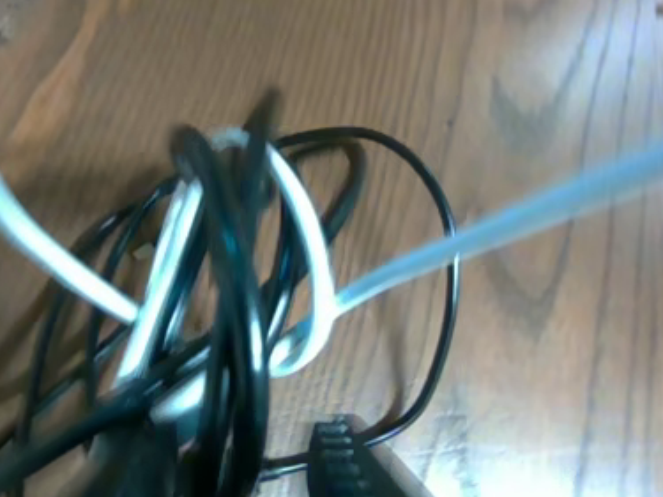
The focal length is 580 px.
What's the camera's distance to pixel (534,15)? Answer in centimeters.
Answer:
34.1cm
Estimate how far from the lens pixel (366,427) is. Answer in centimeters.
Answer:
22.1cm
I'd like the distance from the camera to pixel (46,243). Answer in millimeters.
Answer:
195mm
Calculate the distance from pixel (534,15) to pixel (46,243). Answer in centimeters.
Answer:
29.0cm
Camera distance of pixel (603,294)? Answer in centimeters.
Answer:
28.5cm
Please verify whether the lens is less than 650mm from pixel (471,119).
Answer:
yes
